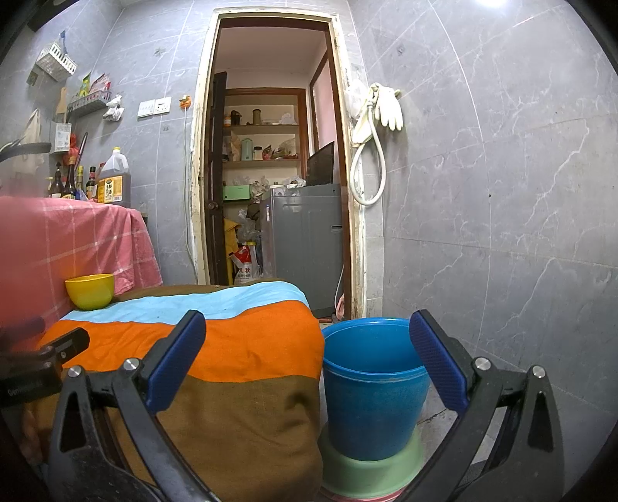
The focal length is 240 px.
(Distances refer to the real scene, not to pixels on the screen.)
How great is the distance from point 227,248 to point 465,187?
1714 millimetres

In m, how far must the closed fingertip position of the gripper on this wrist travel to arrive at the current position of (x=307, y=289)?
1.339

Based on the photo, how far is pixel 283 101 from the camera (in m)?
2.200

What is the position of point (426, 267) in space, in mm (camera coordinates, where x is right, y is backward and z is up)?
(451, -792, -79)

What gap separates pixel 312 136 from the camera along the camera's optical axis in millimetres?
2160

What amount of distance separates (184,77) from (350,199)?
1.035 meters

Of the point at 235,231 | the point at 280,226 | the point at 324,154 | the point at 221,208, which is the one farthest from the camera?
the point at 235,231

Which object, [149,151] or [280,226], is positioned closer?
[149,151]

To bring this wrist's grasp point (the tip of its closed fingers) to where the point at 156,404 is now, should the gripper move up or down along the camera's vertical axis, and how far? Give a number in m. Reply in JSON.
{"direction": "down", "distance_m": 0.018}

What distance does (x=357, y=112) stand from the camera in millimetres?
927

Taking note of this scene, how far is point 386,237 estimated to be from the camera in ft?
3.496

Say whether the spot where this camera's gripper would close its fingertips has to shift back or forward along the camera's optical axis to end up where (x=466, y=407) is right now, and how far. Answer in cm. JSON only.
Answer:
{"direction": "back", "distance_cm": 8.1}

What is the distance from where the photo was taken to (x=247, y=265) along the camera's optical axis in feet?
6.134

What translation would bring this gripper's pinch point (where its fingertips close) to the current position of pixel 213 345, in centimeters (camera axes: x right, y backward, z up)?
(-11.6, -13.7, -9.0)

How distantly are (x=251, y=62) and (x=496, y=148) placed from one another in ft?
7.347

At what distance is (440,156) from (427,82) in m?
0.294

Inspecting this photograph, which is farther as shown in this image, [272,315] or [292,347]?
[272,315]

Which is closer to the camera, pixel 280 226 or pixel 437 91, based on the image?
pixel 437 91

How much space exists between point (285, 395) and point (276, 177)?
2.271 m

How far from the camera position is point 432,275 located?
761 mm

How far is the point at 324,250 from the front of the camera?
57.18 inches

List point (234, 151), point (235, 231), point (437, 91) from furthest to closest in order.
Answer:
point (234, 151) → point (235, 231) → point (437, 91)

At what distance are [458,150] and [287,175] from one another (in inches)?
75.78

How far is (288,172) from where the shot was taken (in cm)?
233.7

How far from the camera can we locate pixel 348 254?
1.168m

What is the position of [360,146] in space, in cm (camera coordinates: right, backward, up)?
(23.5, -92.3, 41.6)

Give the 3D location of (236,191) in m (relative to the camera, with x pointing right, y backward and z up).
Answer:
(-0.612, -2.031, 0.486)
